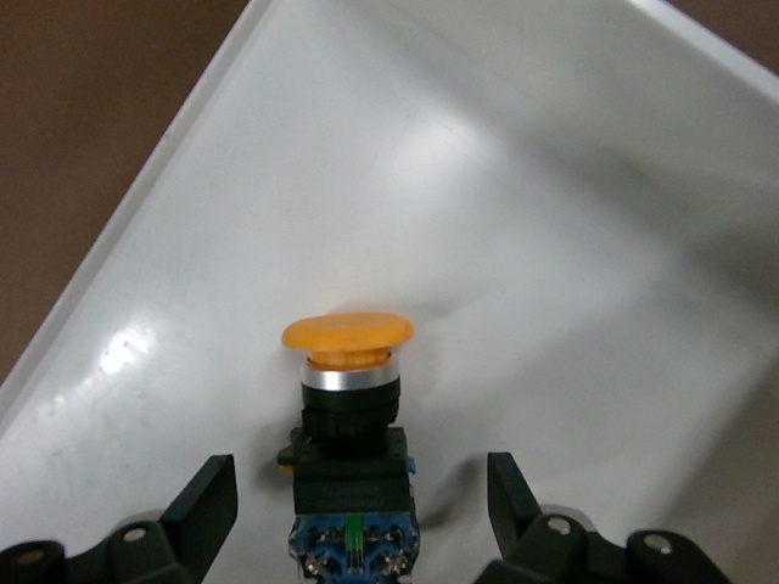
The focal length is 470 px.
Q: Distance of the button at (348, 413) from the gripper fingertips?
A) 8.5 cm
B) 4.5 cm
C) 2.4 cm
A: B
